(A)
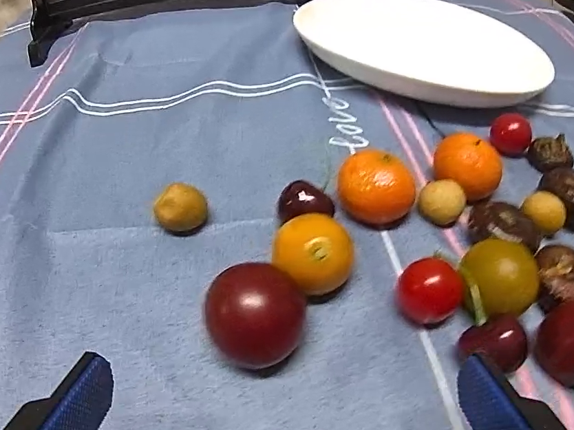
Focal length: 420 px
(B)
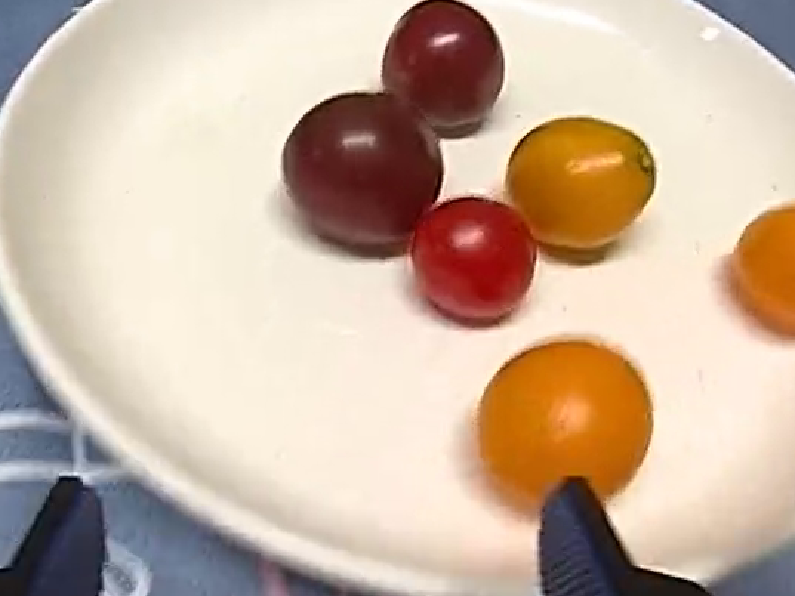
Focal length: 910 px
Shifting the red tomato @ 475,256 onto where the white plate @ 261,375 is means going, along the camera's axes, 5.1 cm left, 2.9 cm down and 0.2 cm forward.
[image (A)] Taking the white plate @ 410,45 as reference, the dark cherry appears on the left side in the photo.
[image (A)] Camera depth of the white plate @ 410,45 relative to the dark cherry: farther.
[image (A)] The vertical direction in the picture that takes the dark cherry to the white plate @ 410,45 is up.
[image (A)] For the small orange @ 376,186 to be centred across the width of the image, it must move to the left.
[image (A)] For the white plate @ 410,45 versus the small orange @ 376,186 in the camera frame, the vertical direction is up.
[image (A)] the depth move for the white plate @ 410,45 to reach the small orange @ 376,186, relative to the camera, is closer
